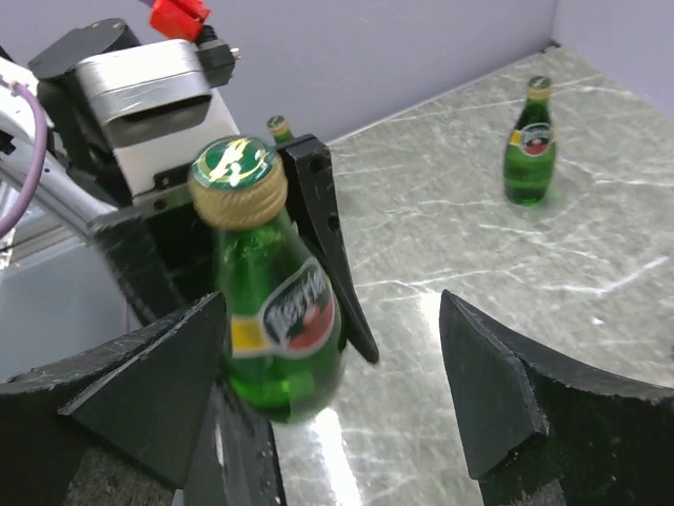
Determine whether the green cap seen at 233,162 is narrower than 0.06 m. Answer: yes
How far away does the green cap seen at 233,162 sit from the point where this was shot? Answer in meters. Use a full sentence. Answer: Looking through the camera, the green cap seen at 233,162 is about 0.131 m away.
